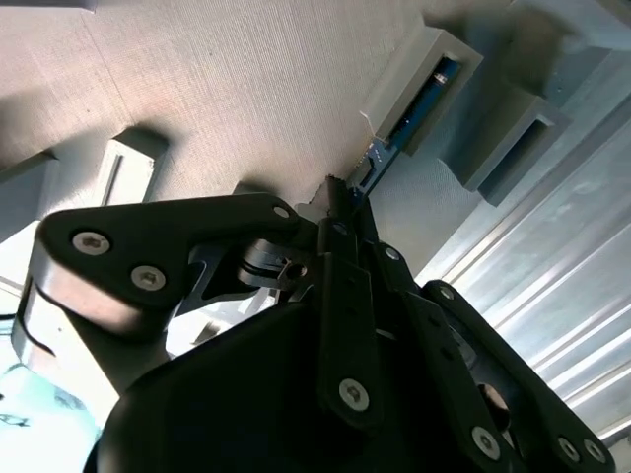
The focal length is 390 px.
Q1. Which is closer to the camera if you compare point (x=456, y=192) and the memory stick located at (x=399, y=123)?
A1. The memory stick located at (x=399, y=123) is the nearer one.

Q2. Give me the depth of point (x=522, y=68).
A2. It's about 13.3 cm away.

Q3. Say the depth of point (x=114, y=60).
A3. 13.6 cm or so.

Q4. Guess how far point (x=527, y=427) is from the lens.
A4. The camera is 8.5 cm from point (x=527, y=427).

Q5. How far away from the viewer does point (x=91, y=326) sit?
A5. I'd estimate 7.3 cm.

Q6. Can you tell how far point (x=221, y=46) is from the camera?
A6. It's 13.2 cm away.

